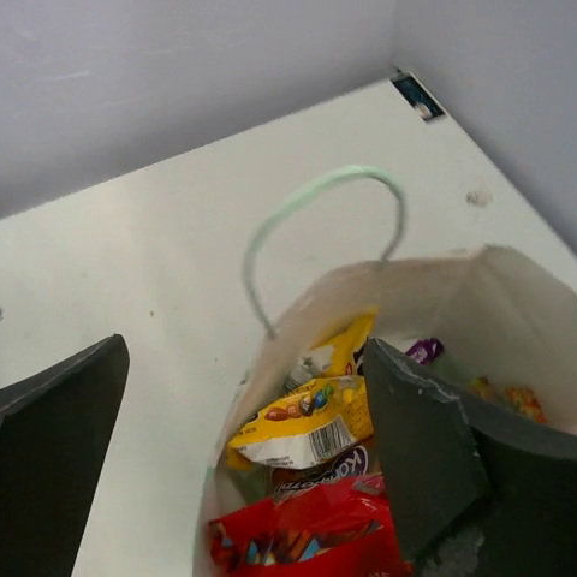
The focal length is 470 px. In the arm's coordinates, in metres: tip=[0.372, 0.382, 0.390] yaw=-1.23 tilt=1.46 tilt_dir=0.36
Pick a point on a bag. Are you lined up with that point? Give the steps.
Bag: at (513, 325)
Going straight down, the gripper lands at: (291, 516)
Offset right in the picture ≈ 0.149 m
Offset up in the picture ≈ 0.077 m
Picture right, in the arm's axes = (cos(yaw), sin(yaw)) = (cos(-1.23), sin(-1.23)) = (0.334, -0.942)
Picture up, in the arm's axes = (-sin(yaw), cos(yaw)) = (0.942, 0.334)
Move = offset right × picture right + offset up × picture up = 0.149 × (0.334, -0.942) + 0.077 × (0.942, 0.334) = (0.122, -0.115) m
Goal = tip + move = (0.372, 0.382) + (0.122, -0.115) = (0.494, 0.267) m
Length of the move = √(0.122² + (-0.115)²) = 0.168 m
Lined up (within 0.02 m)? 0.168 ≥ 0.02, so no
